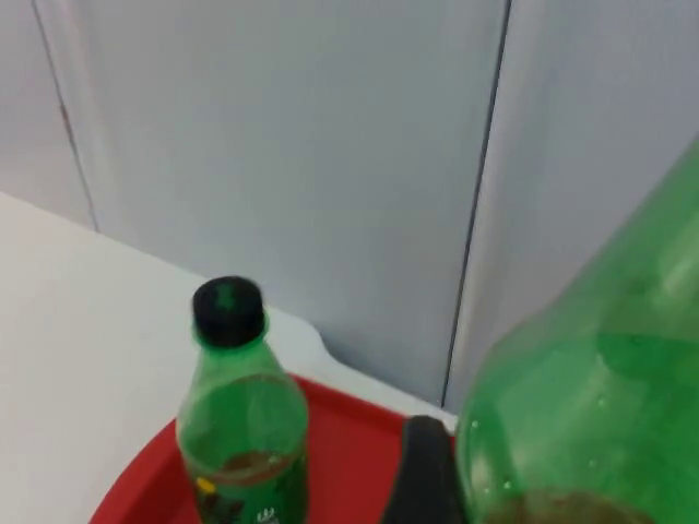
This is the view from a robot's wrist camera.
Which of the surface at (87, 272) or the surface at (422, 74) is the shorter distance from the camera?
The surface at (422, 74)
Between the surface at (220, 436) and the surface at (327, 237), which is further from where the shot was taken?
The surface at (327, 237)
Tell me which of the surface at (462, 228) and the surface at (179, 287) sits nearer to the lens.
The surface at (462, 228)
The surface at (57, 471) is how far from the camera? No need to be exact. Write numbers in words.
Forty-nine centimetres
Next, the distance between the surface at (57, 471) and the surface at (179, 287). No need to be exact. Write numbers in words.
Twenty-one centimetres
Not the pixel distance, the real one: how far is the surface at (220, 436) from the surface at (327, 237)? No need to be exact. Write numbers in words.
Twenty-six centimetres
